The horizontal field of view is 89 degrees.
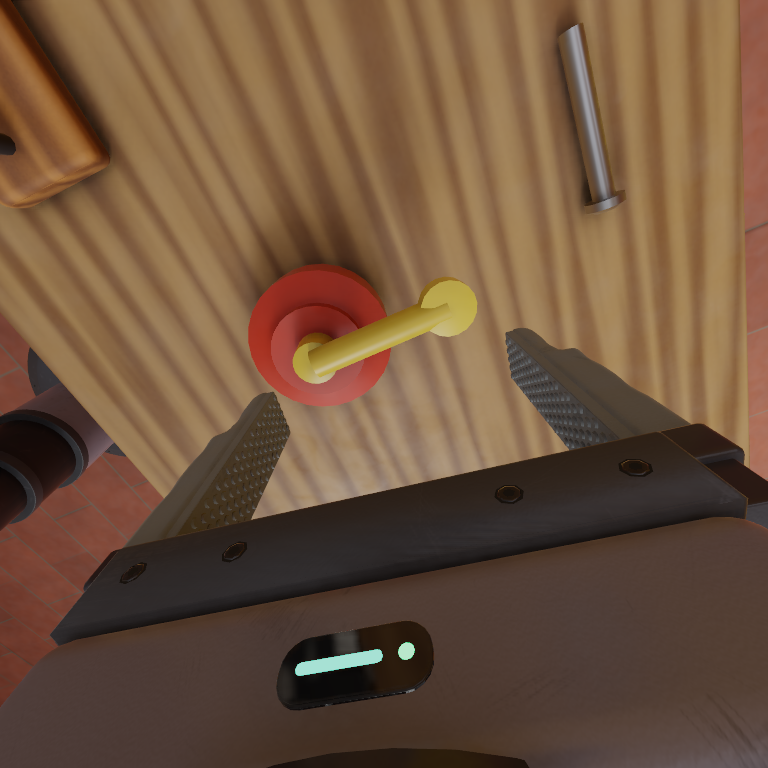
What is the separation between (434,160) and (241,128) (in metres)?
0.14

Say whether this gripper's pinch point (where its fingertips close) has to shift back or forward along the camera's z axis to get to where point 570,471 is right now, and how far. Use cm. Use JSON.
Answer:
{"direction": "back", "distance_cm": 11.9}

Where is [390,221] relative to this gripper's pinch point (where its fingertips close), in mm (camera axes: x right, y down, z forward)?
(1, -130, 123)

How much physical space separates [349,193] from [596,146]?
181 mm

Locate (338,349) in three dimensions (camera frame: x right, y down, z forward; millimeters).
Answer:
(-29, -22, 250)

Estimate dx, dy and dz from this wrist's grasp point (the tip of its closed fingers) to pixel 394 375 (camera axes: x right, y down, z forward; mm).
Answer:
(6, -8, 179)

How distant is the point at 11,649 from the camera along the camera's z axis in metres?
1.70

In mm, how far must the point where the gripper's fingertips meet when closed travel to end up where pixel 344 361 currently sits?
74

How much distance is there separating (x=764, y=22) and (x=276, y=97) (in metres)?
1.36

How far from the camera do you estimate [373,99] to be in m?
0.28

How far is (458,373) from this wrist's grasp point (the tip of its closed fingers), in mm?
194

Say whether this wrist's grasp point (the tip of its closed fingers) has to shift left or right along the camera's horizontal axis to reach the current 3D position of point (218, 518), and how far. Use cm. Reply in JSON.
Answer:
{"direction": "left", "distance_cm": 5.5}

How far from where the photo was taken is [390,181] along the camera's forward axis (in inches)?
11.69

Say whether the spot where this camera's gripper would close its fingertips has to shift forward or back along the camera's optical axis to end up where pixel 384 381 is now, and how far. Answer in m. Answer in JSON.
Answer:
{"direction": "forward", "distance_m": 0.181}

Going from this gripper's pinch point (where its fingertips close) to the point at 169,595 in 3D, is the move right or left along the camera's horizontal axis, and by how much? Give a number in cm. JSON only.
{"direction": "left", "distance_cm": 4.0}

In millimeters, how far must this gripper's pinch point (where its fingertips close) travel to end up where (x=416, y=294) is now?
169

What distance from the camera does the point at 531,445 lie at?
40.6cm

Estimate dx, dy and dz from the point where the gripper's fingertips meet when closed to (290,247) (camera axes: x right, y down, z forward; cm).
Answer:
(-7.9, -11.0, 12.7)

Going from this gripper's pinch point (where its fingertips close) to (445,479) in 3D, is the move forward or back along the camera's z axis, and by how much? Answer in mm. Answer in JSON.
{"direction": "back", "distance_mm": 112}

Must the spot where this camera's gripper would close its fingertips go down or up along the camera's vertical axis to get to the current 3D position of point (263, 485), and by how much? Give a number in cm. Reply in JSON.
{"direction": "down", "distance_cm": 4.0}
